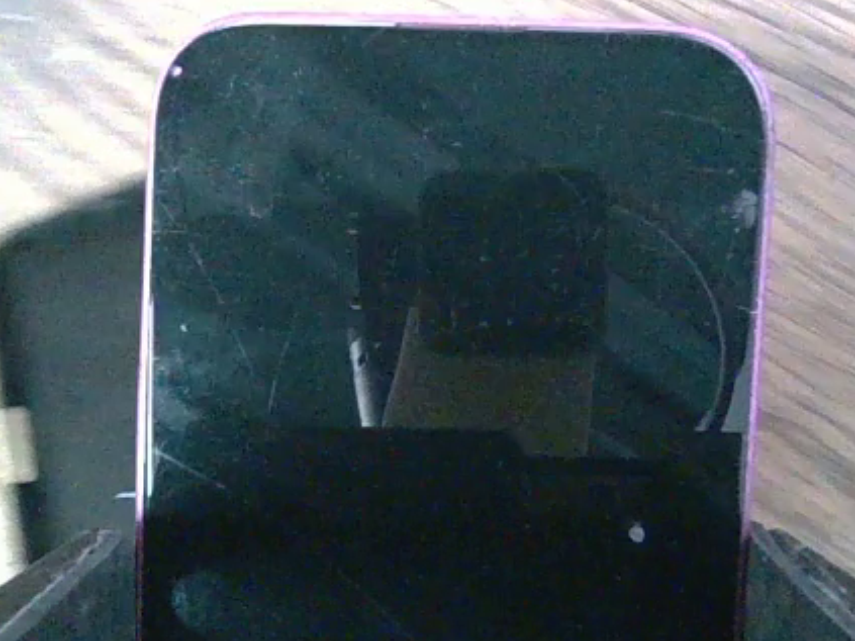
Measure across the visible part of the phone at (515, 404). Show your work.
Real size ≈ 6.9 cm
Edges: (143, 392), (753, 413)
Size in pixels = √((753 − 143)² + (413 − 392)²) = 610 px
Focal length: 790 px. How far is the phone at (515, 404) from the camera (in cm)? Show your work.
Depth = focal length × real size / size in pixels = 790 × 6.9 / 610 = 8.9 cm
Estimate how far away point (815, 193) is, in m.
0.166
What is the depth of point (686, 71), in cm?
8.6
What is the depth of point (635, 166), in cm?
8.7
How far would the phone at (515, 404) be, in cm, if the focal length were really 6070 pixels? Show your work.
Depth = focal length × real size / size in pixels = 6070 × 6.9 / 610 = 68.7 cm
